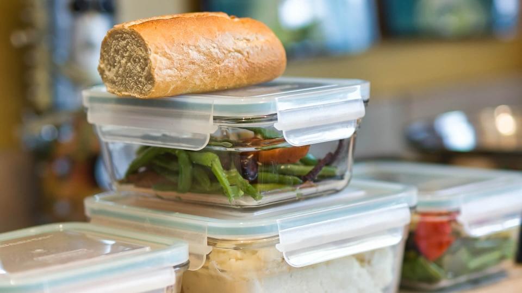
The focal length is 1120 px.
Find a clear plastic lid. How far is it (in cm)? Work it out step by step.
Pixel: (286, 221)
Edge pixels: (88, 215), (409, 221)
Apparent size = √((409 - 88)² + (221 - 215)²) = 321 px
Actual size ≈ 20.9 cm
Depth = focal length × actual size / apparent size = 1120 × 20.9 / 321 = 72.9 cm
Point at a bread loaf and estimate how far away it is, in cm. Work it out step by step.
Pixel: (189, 55)
Edge pixels: (99, 59), (284, 50)
Apparent size = √((284 - 99)² + (59 - 50)²) = 185 px
Actual size ≈ 11.7 cm
Depth = focal length × actual size / apparent size = 1120 × 11.7 / 185 = 70.8 cm
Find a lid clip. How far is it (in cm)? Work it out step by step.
Pixel: (341, 233)
Edge pixels: (275, 246), (409, 219)
Apparent size = √((409 - 275)² + (246 - 219)²) = 137 px
Actual size ≈ 8.9 cm
Depth = focal length × actual size / apparent size = 1120 × 8.9 / 137 = 72.8 cm
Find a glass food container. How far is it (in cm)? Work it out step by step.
Pixel: (234, 140)
Edge pixels: (103, 147), (353, 134)
Apparent size = √((353 - 103)² + (147 - 134)²) = 250 px
Actual size ≈ 16.1 cm
Depth = focal length × actual size / apparent size = 1120 × 16.1 / 250 = 72.1 cm
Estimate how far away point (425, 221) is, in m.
0.81
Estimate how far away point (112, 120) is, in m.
0.75
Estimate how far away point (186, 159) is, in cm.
72.0
